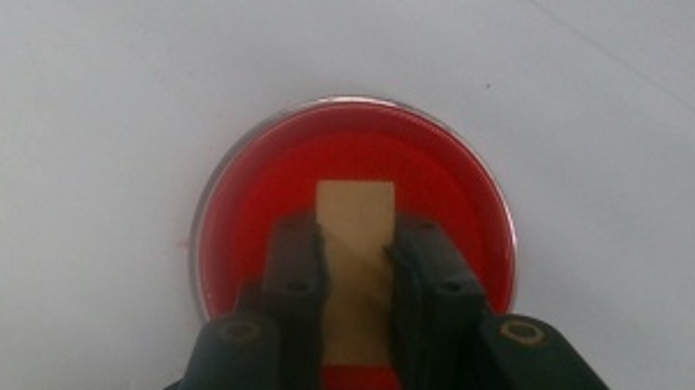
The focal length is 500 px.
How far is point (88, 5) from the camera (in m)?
0.132
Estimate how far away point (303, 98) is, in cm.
13.6
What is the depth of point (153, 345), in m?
0.127
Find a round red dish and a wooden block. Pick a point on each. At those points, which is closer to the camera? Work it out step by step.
Round red dish: pixel (347, 139), depth ~ 12.3 cm
Wooden block: pixel (354, 201), depth ~ 9.1 cm
Depths: 9.1 < 12.3
Answer: wooden block
